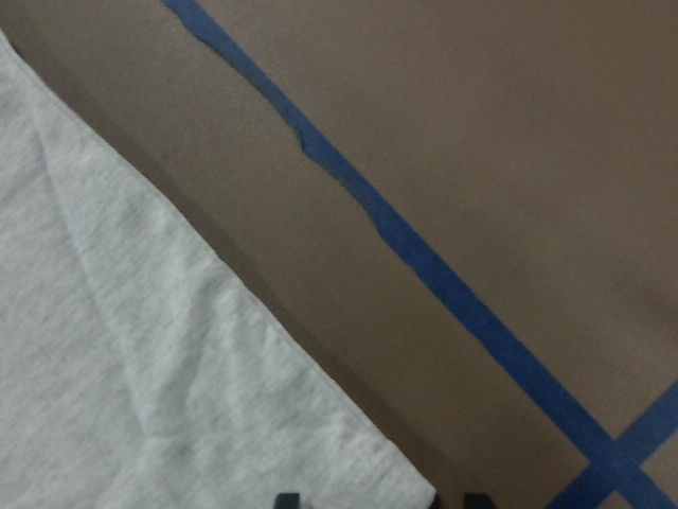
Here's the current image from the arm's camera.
Does the gap between the lens and point (18,384) exceed 30 centimeters? (Y/N)
N
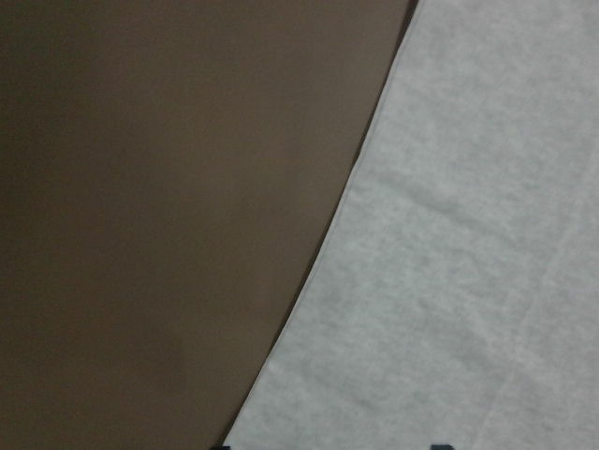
Does the gap between the lens and point (209,238) exceed 25 centimeters? (Y/N)
N
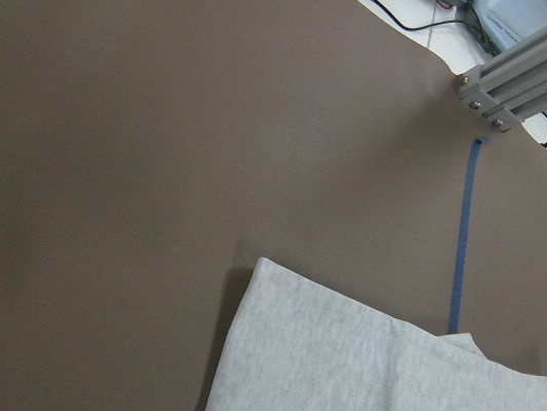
Does the gap between the lens and point (196,95) exceed 60 centimeters? (Y/N)
N
